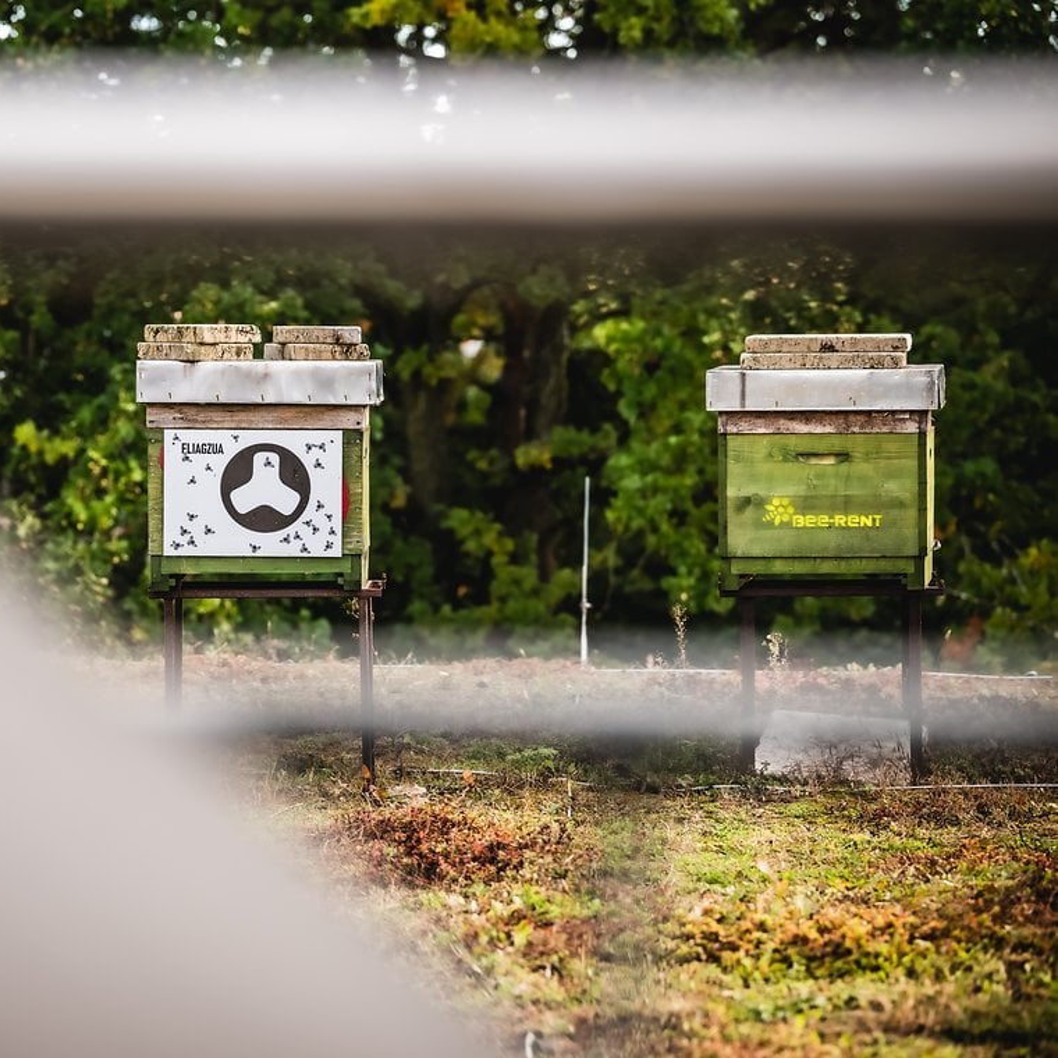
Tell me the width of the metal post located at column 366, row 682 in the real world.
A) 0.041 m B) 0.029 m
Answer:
B
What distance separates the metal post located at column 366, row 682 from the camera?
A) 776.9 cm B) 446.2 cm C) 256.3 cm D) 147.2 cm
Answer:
B
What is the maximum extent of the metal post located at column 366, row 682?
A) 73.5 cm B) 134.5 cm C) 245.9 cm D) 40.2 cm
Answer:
D
